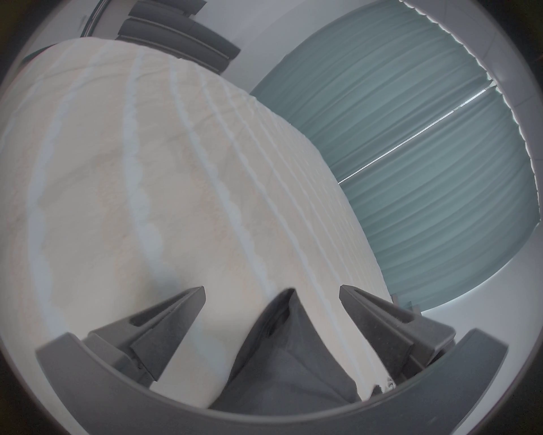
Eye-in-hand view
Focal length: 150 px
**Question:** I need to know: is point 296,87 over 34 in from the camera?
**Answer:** yes

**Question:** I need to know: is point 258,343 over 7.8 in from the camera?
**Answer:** no

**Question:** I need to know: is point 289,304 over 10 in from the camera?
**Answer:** no

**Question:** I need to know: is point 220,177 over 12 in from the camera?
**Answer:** no

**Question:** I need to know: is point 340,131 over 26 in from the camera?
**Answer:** yes

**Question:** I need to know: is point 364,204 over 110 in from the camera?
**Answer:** no

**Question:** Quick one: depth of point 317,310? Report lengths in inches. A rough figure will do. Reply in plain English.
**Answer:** The range from the camera to point 317,310 is 7 in.

